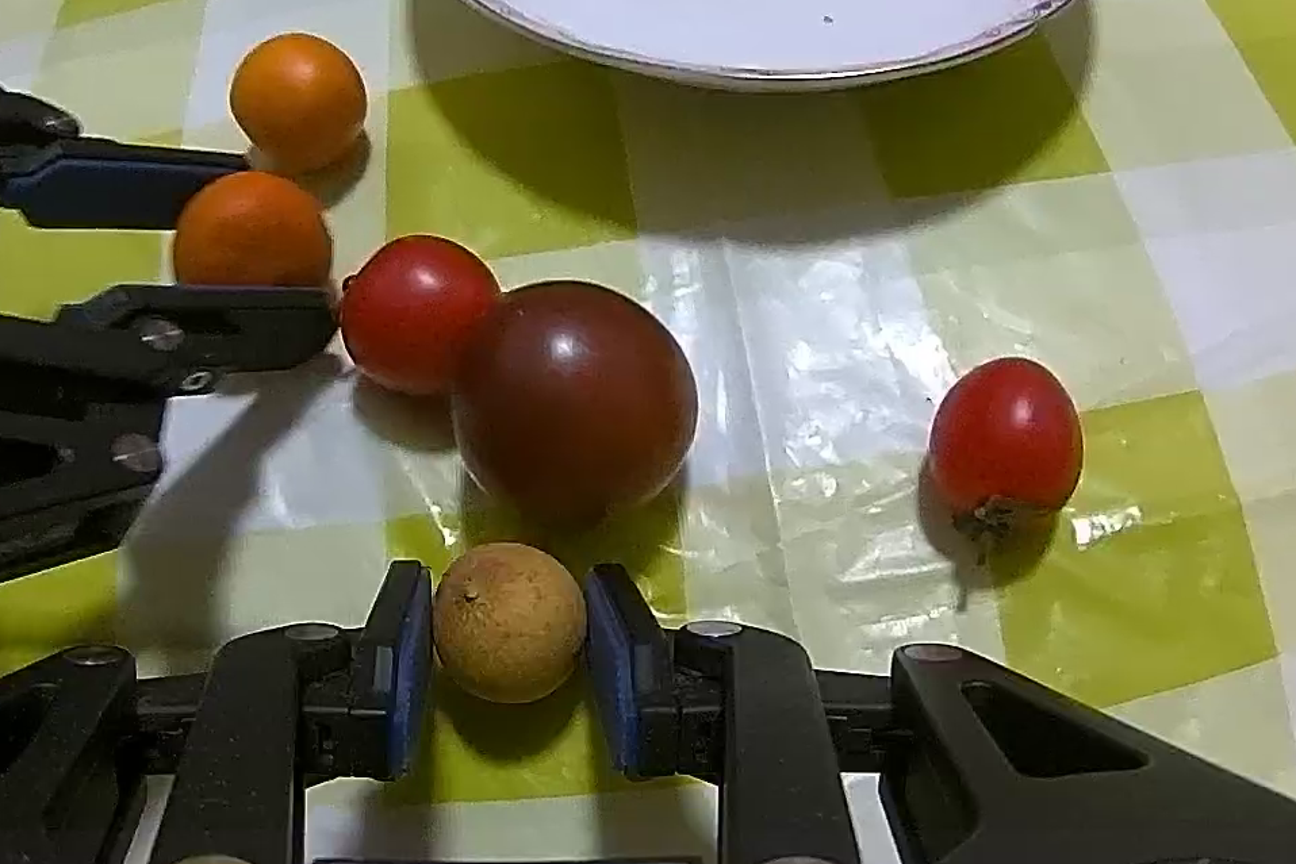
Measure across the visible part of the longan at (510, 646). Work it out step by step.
Real size ≈ 2.4 cm
Edges: (510, 542), (510, 705)
Size in the image = 705 − 542 = 163 px
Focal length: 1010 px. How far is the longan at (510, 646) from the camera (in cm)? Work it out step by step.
Depth = focal length × real size ÷ size in the image = 1010 × 2.4 ÷ 163 = 14.9 cm
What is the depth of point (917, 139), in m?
0.213
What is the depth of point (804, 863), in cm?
5.8
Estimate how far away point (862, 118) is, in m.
0.219
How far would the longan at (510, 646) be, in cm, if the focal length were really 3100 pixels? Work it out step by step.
Depth = focal length × real size ÷ size in the image = 3100 × 2.4 ÷ 163 = 45.6 cm
